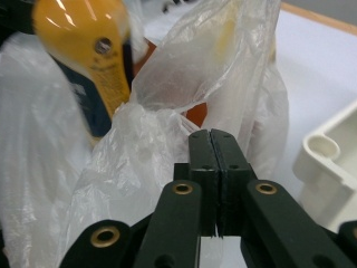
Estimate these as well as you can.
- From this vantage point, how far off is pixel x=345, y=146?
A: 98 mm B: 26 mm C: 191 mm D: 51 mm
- C
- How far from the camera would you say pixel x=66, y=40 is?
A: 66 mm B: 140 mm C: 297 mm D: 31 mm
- B
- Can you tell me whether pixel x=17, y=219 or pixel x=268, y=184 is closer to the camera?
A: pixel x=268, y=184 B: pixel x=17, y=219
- A
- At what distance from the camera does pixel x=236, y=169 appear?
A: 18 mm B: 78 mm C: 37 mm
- B
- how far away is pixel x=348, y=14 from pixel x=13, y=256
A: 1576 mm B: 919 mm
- A
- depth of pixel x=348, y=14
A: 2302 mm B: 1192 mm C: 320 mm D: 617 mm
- B
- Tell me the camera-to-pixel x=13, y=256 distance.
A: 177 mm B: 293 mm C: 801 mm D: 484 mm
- A
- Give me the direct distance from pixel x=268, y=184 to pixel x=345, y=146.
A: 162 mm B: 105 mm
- A
